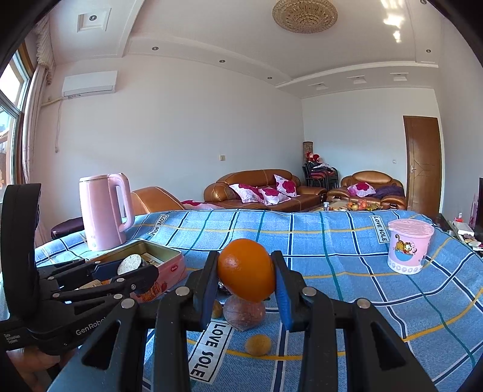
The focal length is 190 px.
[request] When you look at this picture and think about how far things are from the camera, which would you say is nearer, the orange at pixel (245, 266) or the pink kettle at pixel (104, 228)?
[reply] The orange.
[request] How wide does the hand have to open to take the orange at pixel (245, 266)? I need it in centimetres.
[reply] ~3.1 cm.
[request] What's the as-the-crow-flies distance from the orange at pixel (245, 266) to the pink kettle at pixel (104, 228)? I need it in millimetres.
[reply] ~505 mm.
